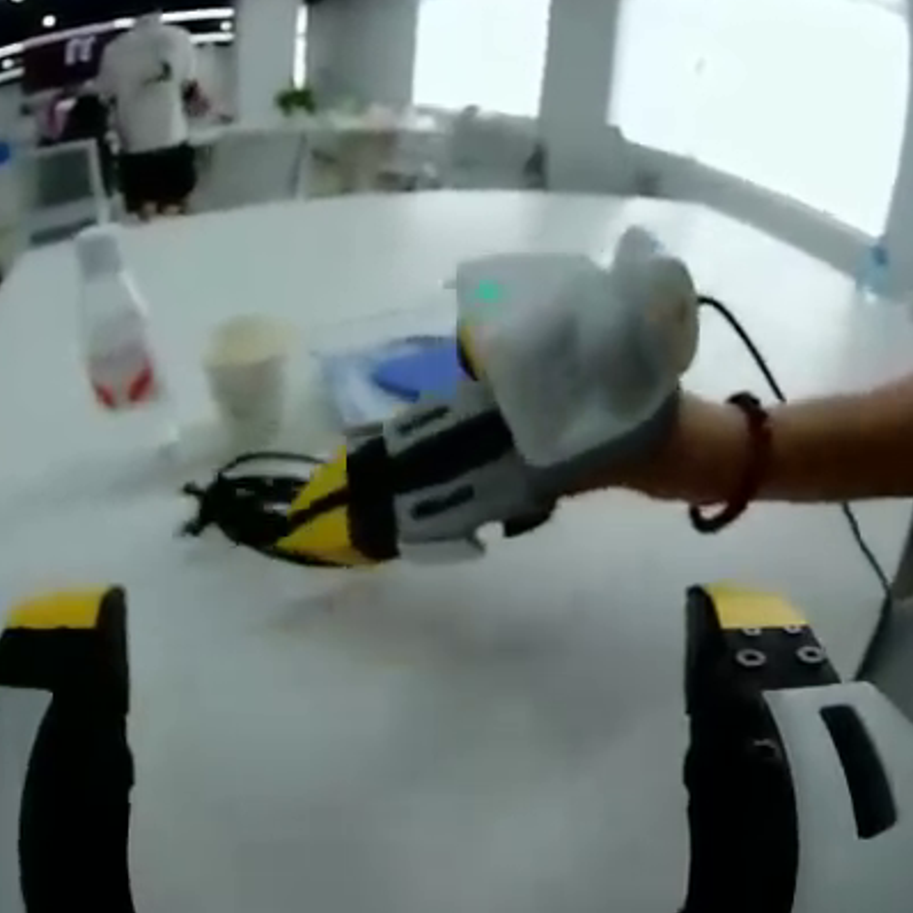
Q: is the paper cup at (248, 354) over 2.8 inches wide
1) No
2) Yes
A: 1)
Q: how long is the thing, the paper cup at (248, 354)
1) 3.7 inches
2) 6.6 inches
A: 1)
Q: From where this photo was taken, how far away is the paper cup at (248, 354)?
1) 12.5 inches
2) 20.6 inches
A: 1)
